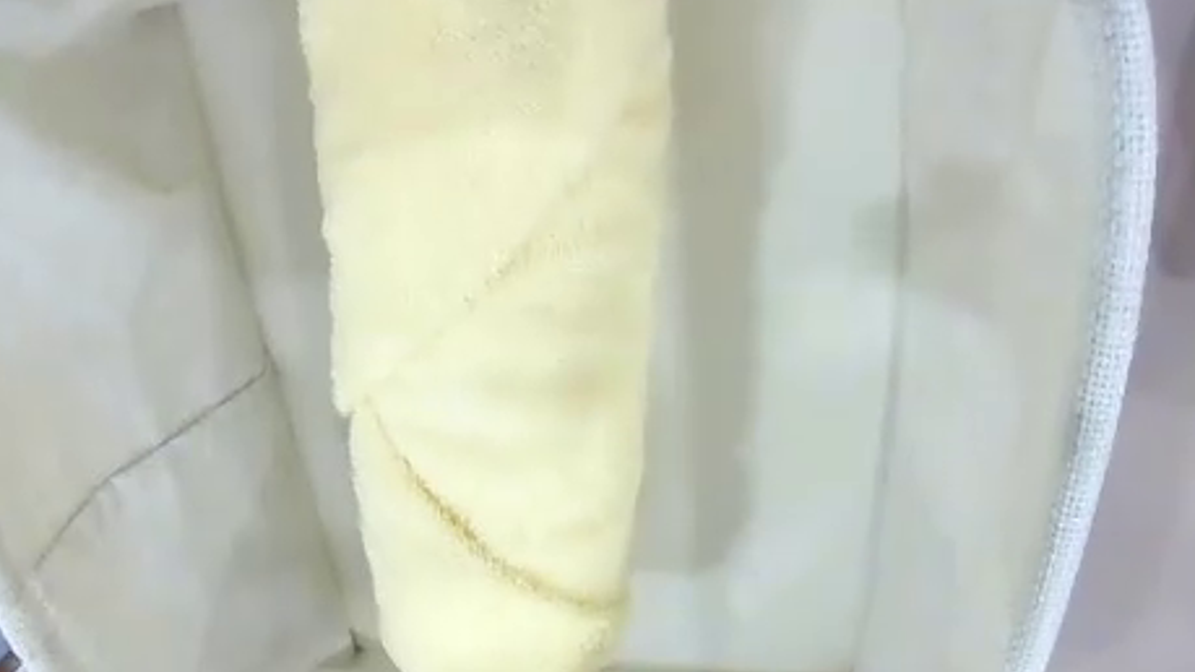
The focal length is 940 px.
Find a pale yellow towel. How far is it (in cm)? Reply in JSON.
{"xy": [480, 19], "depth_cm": 16.9}
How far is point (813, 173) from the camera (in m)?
0.231
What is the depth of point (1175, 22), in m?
0.182
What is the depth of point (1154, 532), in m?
0.266
